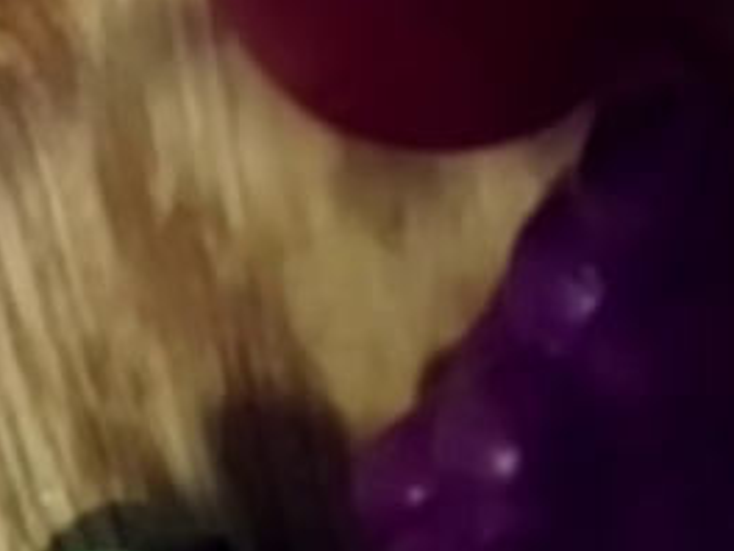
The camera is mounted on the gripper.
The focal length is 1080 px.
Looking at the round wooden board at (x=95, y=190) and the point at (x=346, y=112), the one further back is the round wooden board at (x=95, y=190).
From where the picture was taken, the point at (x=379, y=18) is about 9 cm away.
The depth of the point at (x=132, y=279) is 17 cm.
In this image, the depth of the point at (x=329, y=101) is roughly 10 cm.
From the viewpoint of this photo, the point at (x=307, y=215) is 16 cm away.
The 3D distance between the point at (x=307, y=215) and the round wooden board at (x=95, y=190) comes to 4 cm.
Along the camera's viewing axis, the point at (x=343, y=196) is 15 cm out.
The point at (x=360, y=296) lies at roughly 16 cm from the camera.
